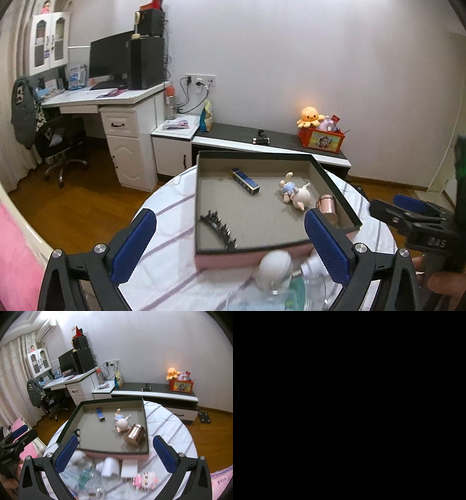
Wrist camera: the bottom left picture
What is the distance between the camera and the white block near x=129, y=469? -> 17.9 cm
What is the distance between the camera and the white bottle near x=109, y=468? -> 17.1 cm
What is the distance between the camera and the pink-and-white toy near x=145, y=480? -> 14.6 cm
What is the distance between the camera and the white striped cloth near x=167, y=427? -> 26.4 cm
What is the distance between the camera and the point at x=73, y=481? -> 15.7 cm
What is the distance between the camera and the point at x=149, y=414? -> 32.8 cm
